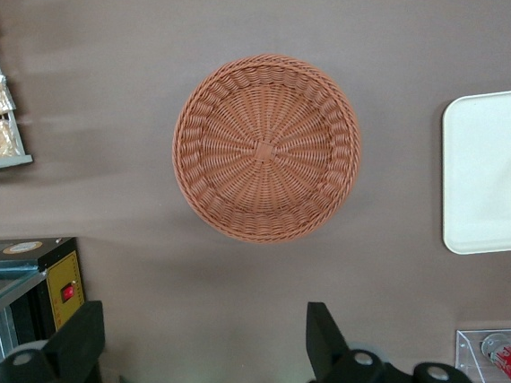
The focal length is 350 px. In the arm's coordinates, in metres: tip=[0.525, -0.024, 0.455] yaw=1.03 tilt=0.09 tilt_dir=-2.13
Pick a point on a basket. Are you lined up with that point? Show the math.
Basket: pixel (266, 147)
Spot straight below the gripper: (248, 184)
Offset right in the image: about 0.032 m
Offset up in the image: about 0.062 m
Image right, in the arm's axes = (cos(yaw), sin(yaw)) = (cos(1.03), sin(1.03)) = (0.515, 0.857)
Image up, in the arm's axes = (-sin(yaw), cos(yaw)) = (-0.857, 0.515)
Move = offset right * image right + offset up * image up = 0.032 * (0.515, 0.857) + 0.062 * (-0.857, 0.515) = (-0.037, 0.059) m
Target = tip + move = (0.525, -0.024) + (-0.037, 0.059) = (0.488, 0.035) m
Length of the move = sqrt((-0.037)^2 + 0.059^2) = 0.070 m
Lined up (within 0.02 m)? 0.070 >= 0.02, so no
